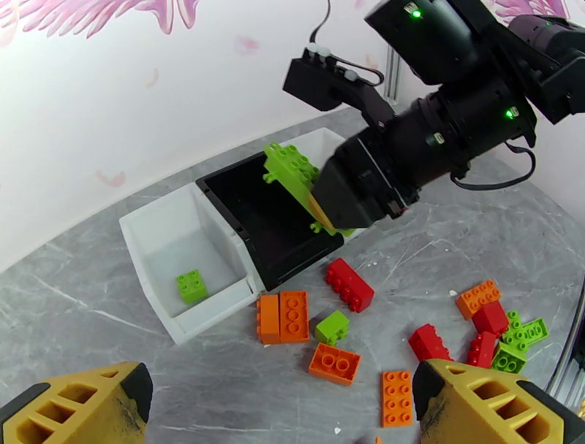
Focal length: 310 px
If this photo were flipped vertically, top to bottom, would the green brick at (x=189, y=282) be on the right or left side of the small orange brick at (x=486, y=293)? left
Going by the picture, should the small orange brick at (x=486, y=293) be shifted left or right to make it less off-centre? left
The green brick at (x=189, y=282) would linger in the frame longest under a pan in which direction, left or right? left
